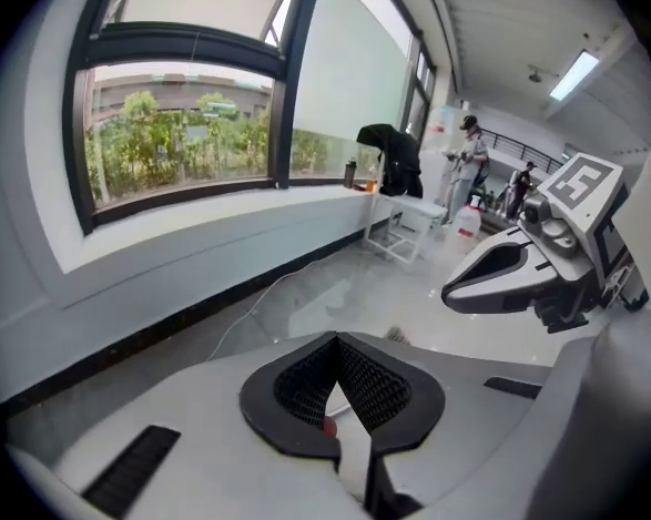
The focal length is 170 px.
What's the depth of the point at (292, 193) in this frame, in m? It's about 0.839 m away.
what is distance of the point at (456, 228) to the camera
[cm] The depth is 137.4 cm.
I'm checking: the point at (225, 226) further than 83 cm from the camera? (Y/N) N
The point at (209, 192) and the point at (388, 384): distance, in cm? Looks like 86.7 cm.
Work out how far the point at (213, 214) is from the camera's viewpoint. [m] Roughly 0.501 m from the viewpoint.
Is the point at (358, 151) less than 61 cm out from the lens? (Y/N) N
